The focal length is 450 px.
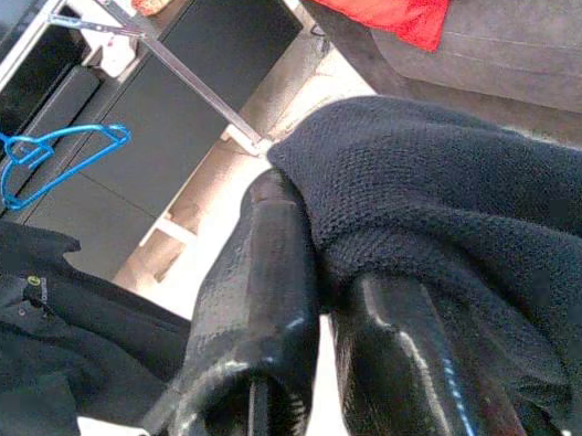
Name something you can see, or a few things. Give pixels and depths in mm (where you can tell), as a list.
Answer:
- metal rack rail (180, 72): 832 mm
- blue hanger (48, 156)

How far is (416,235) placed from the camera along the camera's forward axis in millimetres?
66

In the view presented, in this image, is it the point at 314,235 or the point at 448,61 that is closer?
the point at 314,235

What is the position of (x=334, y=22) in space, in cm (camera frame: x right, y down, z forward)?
(9.2, -41.8, 93.7)

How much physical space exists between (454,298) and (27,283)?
2.788 ft

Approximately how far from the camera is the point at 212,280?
0.214ft

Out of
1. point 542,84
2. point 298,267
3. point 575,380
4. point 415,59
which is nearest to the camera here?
point 298,267

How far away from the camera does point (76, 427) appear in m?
0.666

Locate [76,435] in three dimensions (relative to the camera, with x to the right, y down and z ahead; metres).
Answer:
(-0.319, 0.323, 0.662)

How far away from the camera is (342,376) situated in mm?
70

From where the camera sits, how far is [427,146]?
0.078m

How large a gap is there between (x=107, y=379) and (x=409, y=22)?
0.792 metres

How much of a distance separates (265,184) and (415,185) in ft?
0.087

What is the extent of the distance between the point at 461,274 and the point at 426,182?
16 mm

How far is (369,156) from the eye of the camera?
7.3 centimetres

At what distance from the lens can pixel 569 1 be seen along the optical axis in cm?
55.8

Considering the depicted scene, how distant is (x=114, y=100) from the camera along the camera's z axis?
1.128 m

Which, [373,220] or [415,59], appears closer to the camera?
[373,220]
